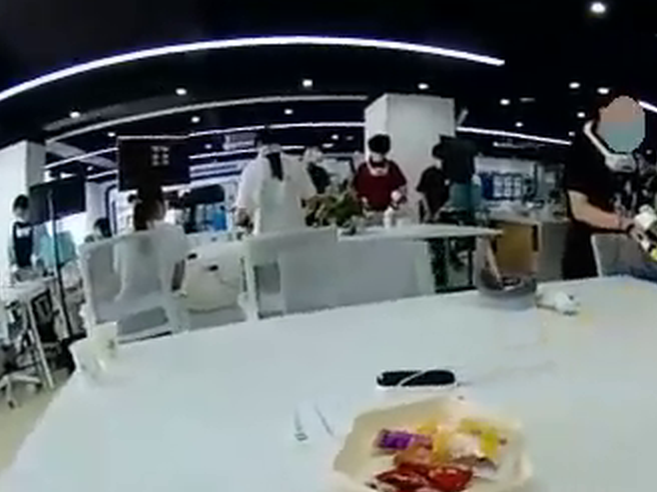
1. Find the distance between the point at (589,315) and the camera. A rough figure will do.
87cm, roughly.
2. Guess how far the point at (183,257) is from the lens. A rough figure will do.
I'd estimate 221cm.
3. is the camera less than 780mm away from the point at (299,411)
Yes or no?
yes
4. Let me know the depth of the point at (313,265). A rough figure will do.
The camera is 118cm from the point at (313,265).
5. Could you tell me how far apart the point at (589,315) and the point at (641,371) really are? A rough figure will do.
Roughly 35cm.
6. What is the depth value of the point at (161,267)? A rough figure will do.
Looks like 207cm.
